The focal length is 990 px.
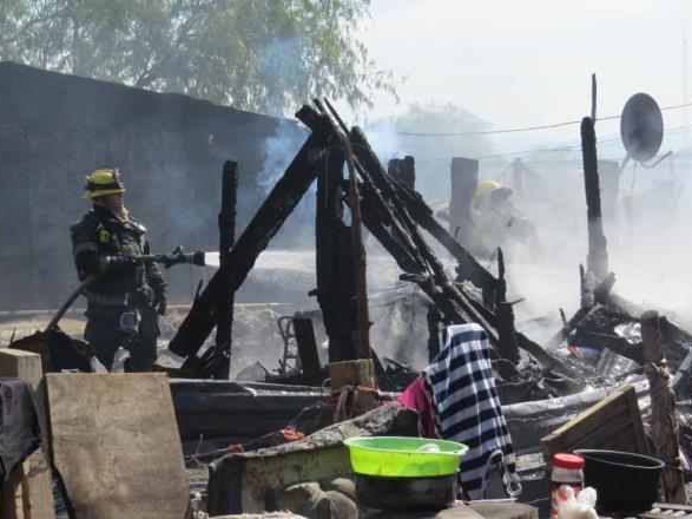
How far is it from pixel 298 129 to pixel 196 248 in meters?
3.82

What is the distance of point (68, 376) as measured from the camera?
16.0 ft

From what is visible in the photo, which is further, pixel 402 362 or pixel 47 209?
pixel 47 209

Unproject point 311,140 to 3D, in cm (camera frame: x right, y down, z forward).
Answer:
(-36, -124, 1033)

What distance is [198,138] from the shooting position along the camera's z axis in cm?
2159

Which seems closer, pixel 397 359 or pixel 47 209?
pixel 397 359

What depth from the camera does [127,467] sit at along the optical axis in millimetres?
4830

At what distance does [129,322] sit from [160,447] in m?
4.58

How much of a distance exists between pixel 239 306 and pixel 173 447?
13.8 meters

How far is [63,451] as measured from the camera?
466 cm

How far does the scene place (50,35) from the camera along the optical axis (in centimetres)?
3396

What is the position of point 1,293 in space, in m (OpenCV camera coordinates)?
(-6.70, 0.65, 19.55)

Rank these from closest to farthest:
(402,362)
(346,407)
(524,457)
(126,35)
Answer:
(346,407), (524,457), (402,362), (126,35)

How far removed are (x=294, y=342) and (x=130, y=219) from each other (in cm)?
549

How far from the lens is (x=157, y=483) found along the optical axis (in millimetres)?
4887

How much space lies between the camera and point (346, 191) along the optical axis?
33.1 feet

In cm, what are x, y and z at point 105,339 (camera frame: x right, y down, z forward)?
(-231, 76, 960)

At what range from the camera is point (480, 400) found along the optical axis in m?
5.30

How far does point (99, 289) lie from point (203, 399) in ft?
6.97

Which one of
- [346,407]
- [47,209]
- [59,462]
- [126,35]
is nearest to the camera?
[59,462]

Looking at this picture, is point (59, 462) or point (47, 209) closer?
point (59, 462)

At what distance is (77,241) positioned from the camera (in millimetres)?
9373

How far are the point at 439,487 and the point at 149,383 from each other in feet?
5.88
